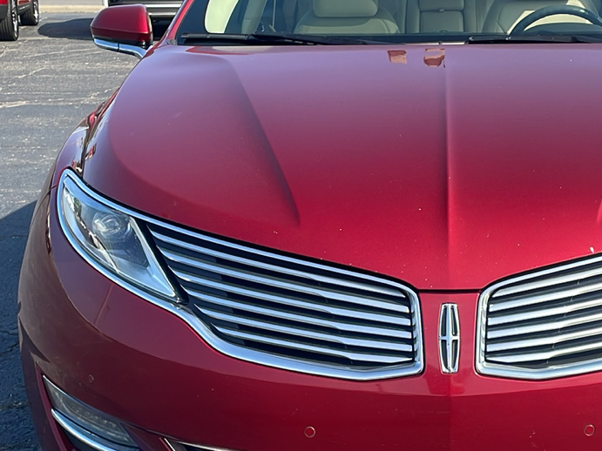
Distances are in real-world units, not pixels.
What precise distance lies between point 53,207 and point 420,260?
907 millimetres

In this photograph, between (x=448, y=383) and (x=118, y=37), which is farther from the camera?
(x=118, y=37)

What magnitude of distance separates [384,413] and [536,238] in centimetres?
43

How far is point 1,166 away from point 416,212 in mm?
5279

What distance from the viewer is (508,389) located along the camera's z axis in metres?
2.04

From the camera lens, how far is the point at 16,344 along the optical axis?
4137 mm

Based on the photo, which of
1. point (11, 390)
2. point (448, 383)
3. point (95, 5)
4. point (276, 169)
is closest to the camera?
point (448, 383)

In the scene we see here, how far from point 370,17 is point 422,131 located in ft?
4.00

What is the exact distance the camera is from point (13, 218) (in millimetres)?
5835

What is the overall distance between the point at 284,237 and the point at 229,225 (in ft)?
0.39

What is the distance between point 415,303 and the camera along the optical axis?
2.11m

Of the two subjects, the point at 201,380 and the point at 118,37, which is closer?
the point at 201,380

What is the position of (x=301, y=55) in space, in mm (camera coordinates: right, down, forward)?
(2, -458, 3202)

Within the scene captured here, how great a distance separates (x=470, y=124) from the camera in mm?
2551

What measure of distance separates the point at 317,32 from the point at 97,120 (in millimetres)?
860

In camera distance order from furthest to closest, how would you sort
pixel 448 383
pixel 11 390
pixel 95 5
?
pixel 95 5
pixel 11 390
pixel 448 383

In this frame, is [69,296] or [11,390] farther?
[11,390]

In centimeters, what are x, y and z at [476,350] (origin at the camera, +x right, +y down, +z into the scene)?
(31, 22, 207)

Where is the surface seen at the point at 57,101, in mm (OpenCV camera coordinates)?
(-1955, -1002, 9829)

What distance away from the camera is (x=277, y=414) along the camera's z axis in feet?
6.99

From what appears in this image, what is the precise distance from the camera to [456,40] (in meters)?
3.35

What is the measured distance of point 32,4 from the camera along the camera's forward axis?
17349mm

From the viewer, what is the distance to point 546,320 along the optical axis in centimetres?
210
